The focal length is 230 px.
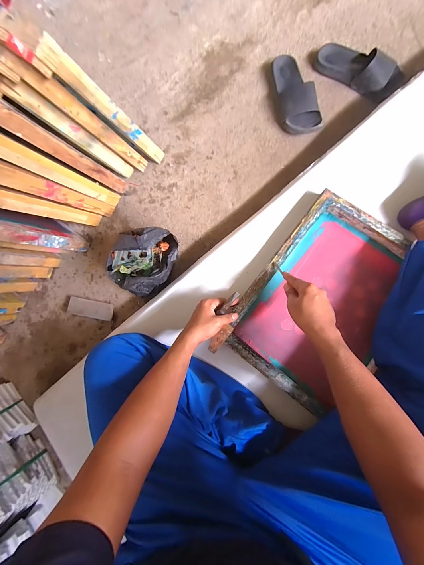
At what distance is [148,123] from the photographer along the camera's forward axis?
2.507ft

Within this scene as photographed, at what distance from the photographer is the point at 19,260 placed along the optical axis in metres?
0.592

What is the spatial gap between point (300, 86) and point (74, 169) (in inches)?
26.49

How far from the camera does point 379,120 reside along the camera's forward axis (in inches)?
23.95

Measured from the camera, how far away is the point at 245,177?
0.714 meters

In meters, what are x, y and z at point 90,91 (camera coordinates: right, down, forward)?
(-0.233, -0.365, 0.444)

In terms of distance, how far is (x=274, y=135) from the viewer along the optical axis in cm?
71.7

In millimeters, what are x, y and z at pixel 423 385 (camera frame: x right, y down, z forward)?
(364, 177, 400)

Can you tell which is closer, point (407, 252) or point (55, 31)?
point (407, 252)

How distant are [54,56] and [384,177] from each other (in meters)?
0.735

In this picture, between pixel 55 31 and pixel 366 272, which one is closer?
pixel 366 272

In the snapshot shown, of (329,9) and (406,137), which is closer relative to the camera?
(406,137)

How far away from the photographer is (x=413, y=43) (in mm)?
701

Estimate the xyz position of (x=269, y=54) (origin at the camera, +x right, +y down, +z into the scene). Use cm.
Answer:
(18.7, -73.8, 75.2)

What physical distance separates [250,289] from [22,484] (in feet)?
2.321

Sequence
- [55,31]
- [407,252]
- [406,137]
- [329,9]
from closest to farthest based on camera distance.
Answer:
[407,252], [406,137], [329,9], [55,31]

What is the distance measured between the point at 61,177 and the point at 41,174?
46 mm

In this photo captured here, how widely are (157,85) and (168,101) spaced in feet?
0.244

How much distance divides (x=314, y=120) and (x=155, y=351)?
2.558ft

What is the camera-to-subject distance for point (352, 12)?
72.9 cm

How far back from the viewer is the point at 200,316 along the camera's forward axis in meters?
0.513

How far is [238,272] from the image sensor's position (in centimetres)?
60.9

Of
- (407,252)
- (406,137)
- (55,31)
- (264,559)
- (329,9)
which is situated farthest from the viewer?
(55,31)
